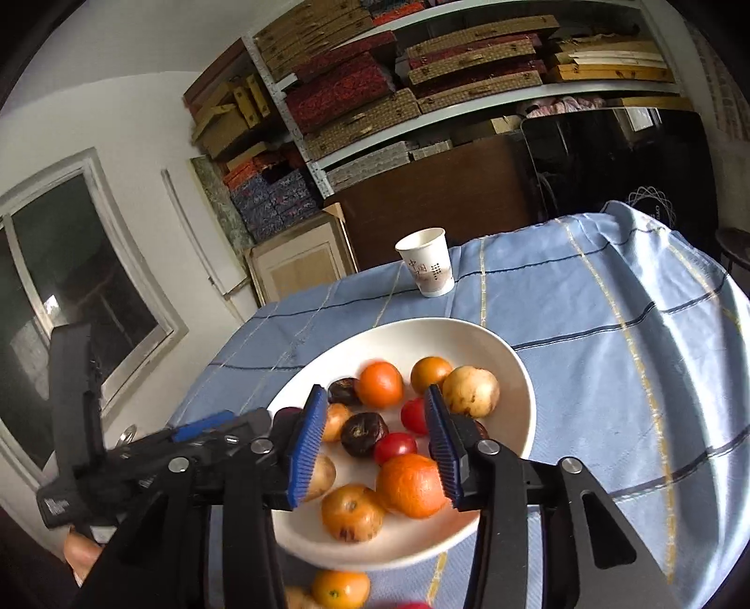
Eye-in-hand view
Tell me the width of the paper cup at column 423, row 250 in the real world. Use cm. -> approx. 6.1 centimeters
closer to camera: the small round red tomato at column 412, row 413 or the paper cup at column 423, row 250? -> the small round red tomato
